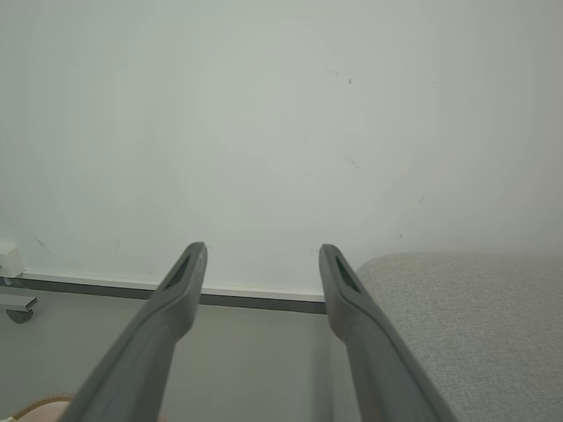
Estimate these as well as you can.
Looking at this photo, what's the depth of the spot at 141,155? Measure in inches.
roughly 27.1 inches
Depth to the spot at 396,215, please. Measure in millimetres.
roughly 688 millimetres
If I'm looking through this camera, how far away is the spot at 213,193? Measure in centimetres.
roughly 70.8 centimetres
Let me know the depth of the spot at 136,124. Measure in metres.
roughly 0.662 metres
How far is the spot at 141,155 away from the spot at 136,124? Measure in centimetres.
roughly 7.0 centimetres
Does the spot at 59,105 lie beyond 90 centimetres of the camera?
no
